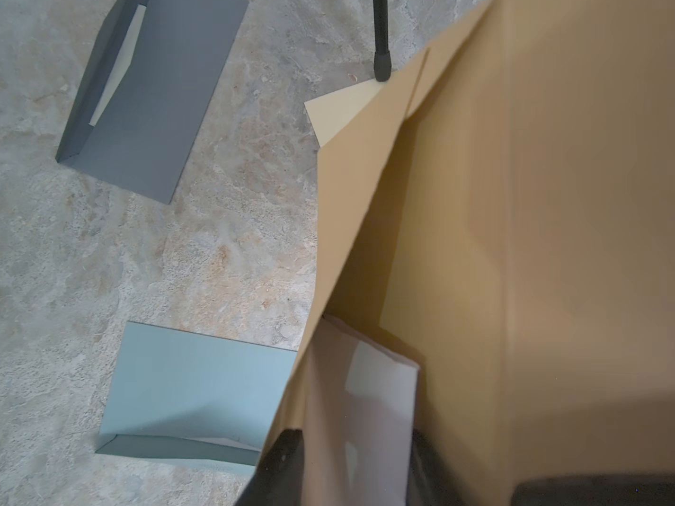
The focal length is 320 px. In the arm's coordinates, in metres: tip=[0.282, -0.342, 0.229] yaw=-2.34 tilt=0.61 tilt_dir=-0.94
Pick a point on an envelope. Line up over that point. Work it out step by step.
Envelope: at (173, 21)
Going straight down, the gripper lands at: (325, 347)
Error right in the picture: about -0.153 m
Error up in the picture: about 0.304 m
Picture right, in the arm's axes = (cos(yaw), sin(yaw)) = (cos(-2.34), sin(-2.34)) = (-0.696, -0.718)
Picture up, in the arm's axes = (-sin(yaw), cos(yaw)) = (0.718, -0.696)
Move = error right * picture right + error up * picture up = -0.153 * (-0.696, -0.718) + 0.304 * (0.718, -0.696) = (0.325, -0.102) m
Goal = tip + move = (0.282, -0.342) + (0.325, -0.102) = (0.607, -0.444) m
Length of the move = sqrt(0.325^2 + (-0.102)^2) = 0.341 m
Lined up before moving (within 0.02 m)? 0.341 >= 0.02, so no
